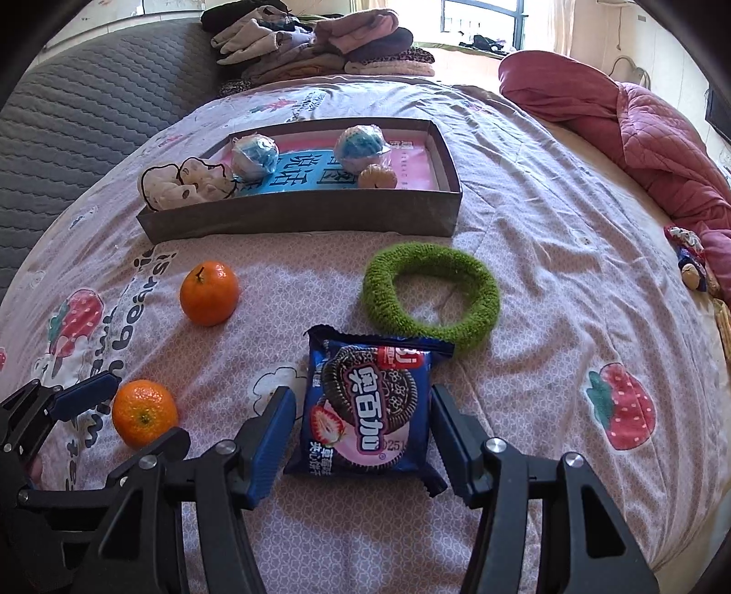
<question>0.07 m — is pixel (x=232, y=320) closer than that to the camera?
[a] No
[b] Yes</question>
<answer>[a] No</answer>
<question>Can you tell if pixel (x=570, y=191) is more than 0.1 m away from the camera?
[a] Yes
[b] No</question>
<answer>[a] Yes</answer>
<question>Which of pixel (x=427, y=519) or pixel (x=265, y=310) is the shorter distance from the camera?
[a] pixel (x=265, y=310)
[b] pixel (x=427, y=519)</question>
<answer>[b] pixel (x=427, y=519)</answer>
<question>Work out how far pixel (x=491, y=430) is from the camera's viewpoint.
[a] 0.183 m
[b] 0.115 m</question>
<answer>[b] 0.115 m</answer>
